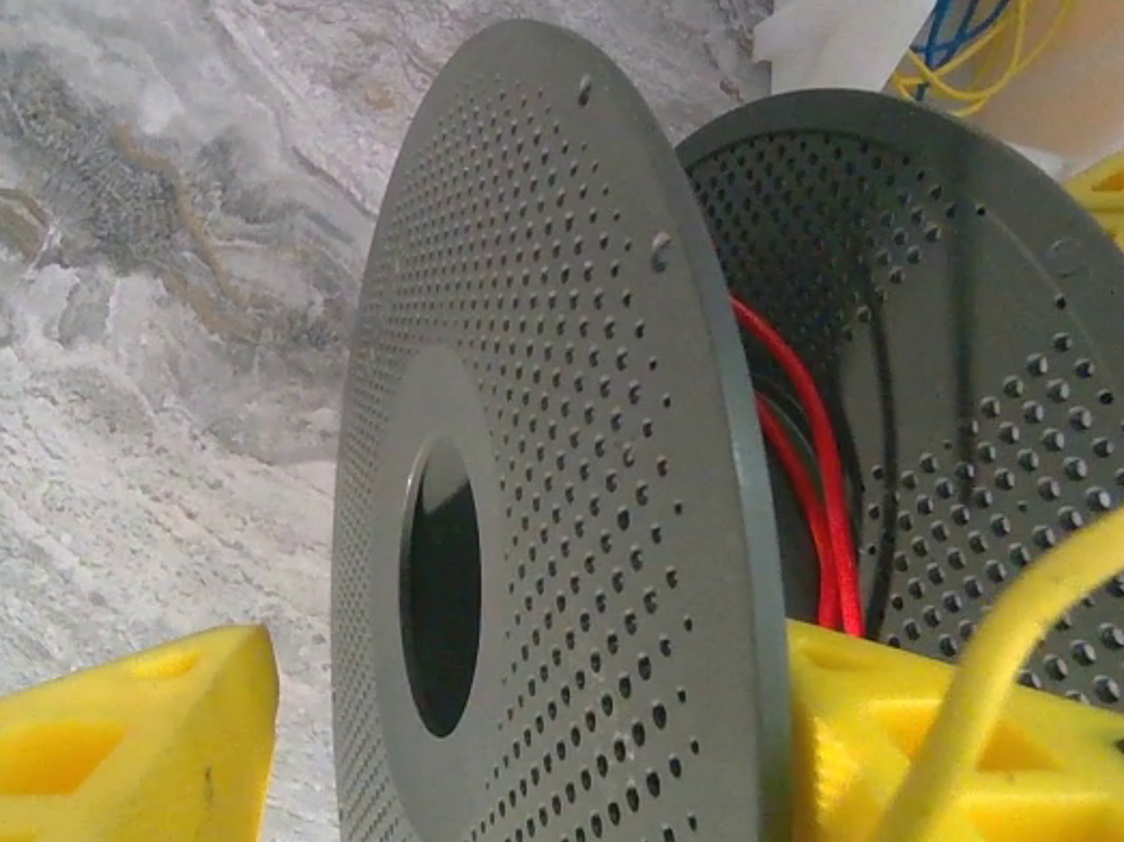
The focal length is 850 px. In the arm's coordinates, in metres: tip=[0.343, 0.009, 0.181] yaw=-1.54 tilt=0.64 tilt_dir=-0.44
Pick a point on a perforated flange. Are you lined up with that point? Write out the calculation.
Perforated flange: at (1032, 424)
Spot straight below the gripper: (380, 579)
Gap right in the picture ~ 0.078 m
Gap up in the picture ~ 0.027 m
Picture right, in the arm's axes = (cos(yaw), sin(yaw)) = (cos(-1.54), sin(-1.54)) = (0.031, -1.000)
Picture up, in the arm's axes = (-sin(yaw), cos(yaw)) = (1.000, 0.031)
Move = gap right * picture right + gap up * picture up = 0.078 * (0.031, -1.000) + 0.027 * (1.000, 0.031) = (0.029, -0.077) m
Goal = tip + move = (0.343, 0.009) + (0.029, -0.077) = (0.372, -0.068) m
Distance to move = sqrt(0.029**2 + (-0.077)**2) = 0.082 m
Lined up (within 0.02 m)? 0.082 >= 0.02, so no
